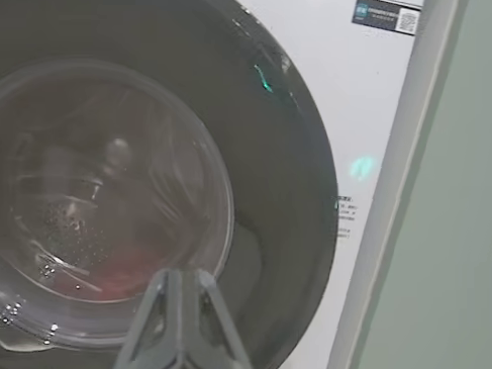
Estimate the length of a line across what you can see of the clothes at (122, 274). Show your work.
Real size ≈ 8.5 cm
Opposite edges: (101, 301), (145, 248)
Size in the image = √((145 − 101)² + (301 − 248)²) = 69 px
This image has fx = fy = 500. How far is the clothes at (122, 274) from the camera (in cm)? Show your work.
Depth = focal length × real size ÷ size in the image = 500 × 8.5 ÷ 69 = 61.6 cm
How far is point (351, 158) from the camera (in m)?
0.519
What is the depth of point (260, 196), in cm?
50.1
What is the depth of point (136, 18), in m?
0.446
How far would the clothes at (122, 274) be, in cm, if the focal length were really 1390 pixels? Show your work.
Depth = focal length × real size ÷ size in the image = 1390 × 8.5 ÷ 69 = 171.2 cm
